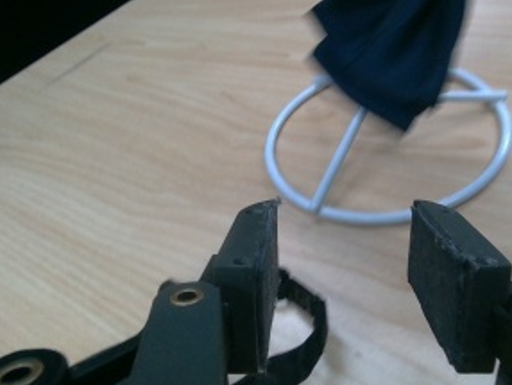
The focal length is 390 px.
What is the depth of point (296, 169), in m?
0.22
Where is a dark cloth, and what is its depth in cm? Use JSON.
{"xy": [382, 54], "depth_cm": 13.0}
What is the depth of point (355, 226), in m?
0.19
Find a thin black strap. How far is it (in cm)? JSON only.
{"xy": [287, 376], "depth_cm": 14.1}
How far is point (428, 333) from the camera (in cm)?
14.7
